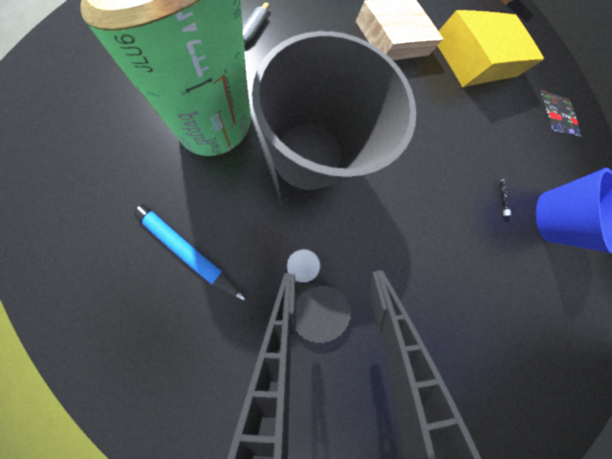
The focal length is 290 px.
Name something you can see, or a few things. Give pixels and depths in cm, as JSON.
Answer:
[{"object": "pen", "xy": [184, 250], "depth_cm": 16.6}, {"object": "plug", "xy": [254, 22], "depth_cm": 17.7}, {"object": "bolt", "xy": [505, 200], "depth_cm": 20.7}, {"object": "cap", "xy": [321, 313], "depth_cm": 17.3}, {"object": "can", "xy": [182, 64], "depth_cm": 7.7}, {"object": "cup", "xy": [331, 108], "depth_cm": 16.4}]

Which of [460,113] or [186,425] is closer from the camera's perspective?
[186,425]

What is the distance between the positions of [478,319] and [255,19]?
304mm

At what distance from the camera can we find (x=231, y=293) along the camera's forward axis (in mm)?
172

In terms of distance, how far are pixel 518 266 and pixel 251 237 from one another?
0.236 metres

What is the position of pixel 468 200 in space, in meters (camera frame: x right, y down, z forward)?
(0.132, -0.024, 0.206)

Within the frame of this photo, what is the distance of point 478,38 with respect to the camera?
0.544ft

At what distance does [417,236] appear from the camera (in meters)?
0.198

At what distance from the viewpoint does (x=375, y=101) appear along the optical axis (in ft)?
0.439

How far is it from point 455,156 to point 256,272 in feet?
0.588

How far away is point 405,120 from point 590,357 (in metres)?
0.455

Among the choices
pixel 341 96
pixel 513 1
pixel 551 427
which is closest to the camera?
pixel 341 96

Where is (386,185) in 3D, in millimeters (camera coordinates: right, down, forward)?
(58, -32, 196)

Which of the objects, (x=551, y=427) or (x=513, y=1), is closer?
(x=551, y=427)

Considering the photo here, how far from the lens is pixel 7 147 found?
153 millimetres

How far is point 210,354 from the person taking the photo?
0.175 meters

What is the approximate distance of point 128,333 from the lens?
167mm

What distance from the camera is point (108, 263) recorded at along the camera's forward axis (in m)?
0.167
